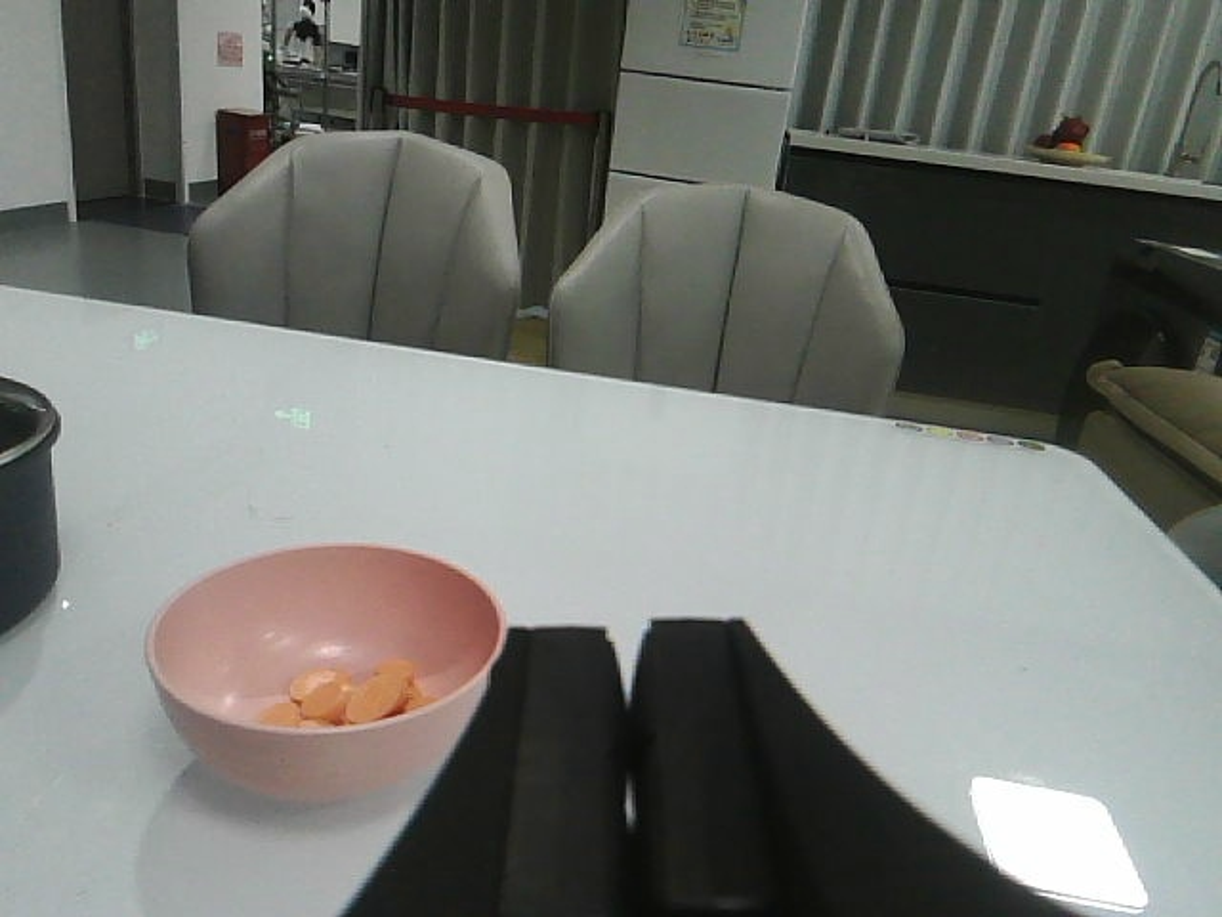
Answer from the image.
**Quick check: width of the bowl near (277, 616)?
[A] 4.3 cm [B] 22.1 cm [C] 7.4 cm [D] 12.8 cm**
D

